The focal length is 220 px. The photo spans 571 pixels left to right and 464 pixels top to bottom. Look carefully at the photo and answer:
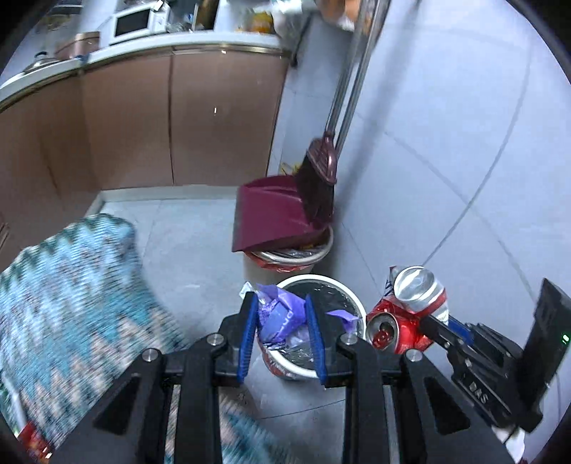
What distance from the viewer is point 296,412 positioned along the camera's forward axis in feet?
1.615

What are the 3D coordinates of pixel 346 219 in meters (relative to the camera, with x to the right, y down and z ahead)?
(0.186, -0.060, 0.622)

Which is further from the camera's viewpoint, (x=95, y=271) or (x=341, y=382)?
(x=95, y=271)

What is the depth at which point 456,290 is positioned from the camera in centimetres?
27.0

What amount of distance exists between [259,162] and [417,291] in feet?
3.031

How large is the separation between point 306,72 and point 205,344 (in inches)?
29.27

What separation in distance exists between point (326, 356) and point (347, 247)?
1.898 feet

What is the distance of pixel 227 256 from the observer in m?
0.838

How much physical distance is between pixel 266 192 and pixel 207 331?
47.5 centimetres

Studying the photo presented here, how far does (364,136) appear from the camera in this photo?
0.503 metres

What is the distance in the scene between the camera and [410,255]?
384 millimetres

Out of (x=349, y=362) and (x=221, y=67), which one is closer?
(x=349, y=362)

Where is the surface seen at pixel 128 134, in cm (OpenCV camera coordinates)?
(-66.7, -45.4, 69.0)

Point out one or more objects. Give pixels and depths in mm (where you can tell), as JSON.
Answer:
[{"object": "bin", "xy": [352, 300], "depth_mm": 493}, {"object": "wall", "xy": [446, 143], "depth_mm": 272}, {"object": "floor", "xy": [193, 243], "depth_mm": 848}, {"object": "tabletop", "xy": [71, 286]}, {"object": "dustpan", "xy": [271, 218], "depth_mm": 575}]

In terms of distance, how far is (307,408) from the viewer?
0.502 metres

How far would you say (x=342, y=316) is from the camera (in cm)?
12.8

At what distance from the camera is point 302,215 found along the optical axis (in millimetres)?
592

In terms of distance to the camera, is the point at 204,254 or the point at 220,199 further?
the point at 220,199
